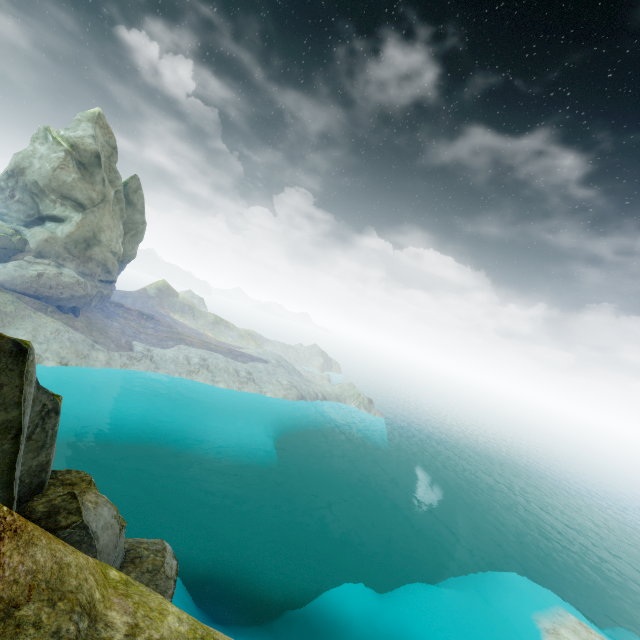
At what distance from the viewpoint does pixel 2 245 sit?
37500 mm

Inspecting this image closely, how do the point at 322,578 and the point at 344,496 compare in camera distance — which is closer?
the point at 322,578

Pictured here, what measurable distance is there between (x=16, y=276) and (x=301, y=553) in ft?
145

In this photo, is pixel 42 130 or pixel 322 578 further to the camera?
pixel 42 130

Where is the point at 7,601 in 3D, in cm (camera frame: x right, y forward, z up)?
(-455, 466, -410)

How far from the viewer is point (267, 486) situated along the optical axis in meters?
36.8

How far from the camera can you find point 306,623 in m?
18.4

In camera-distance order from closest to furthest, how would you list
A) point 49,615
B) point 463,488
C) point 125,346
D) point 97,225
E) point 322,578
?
point 49,615 → point 322,578 → point 125,346 → point 97,225 → point 463,488

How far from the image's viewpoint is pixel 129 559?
13219mm

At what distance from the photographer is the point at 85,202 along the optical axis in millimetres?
46062

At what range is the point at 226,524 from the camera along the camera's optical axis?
33.1 m

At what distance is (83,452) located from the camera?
99.0ft

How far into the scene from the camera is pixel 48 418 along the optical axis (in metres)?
10.1

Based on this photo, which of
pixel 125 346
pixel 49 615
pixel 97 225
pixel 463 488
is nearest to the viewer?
pixel 49 615

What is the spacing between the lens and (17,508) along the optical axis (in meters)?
9.80

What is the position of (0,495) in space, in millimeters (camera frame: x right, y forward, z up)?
(-7009, 7020, -3850)

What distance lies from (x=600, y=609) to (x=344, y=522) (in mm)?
35566

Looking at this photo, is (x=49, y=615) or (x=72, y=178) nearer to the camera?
(x=49, y=615)

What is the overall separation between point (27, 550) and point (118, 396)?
1377 inches

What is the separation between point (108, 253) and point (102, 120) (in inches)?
870

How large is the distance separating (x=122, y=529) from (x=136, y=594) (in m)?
7.26

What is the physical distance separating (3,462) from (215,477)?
102 ft

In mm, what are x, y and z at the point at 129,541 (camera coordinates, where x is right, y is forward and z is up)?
(-8702, 14617, -10118)
